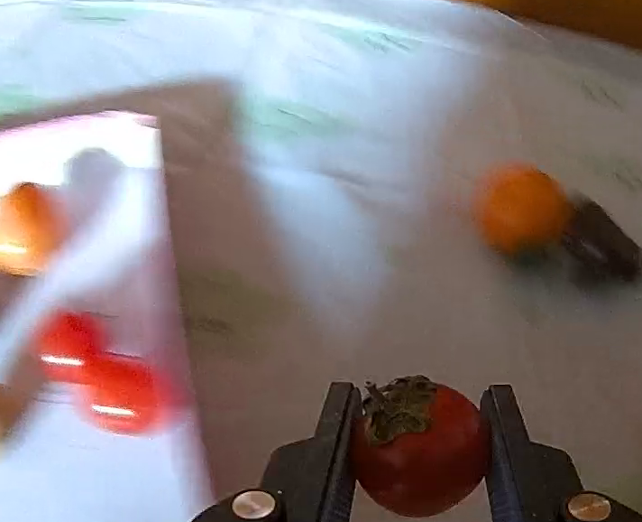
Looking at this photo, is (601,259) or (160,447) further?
(601,259)

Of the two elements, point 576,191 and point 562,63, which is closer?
point 576,191

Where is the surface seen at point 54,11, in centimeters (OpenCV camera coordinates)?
(-21.6, -18.9, 36.6)

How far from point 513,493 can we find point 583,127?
313mm

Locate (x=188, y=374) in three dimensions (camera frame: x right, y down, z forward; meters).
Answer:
(-0.050, 0.041, 0.198)

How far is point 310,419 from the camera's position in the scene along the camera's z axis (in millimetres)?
191

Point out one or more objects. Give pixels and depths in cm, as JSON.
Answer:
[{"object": "red fruit", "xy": [420, 446], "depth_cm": 9.7}]

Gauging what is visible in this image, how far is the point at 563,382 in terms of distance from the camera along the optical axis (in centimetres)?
20.8

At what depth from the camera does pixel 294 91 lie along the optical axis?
1.030ft

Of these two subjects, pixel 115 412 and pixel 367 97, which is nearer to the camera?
pixel 115 412

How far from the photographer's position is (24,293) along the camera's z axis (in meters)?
0.210

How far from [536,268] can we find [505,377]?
64 mm

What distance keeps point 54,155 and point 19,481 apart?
15.0cm

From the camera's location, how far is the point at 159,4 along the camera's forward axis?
376 millimetres

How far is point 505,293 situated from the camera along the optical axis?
9.25 inches

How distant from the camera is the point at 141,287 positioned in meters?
0.217

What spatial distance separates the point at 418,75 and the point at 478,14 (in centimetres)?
12.8

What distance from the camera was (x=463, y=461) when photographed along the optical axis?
0.097 m
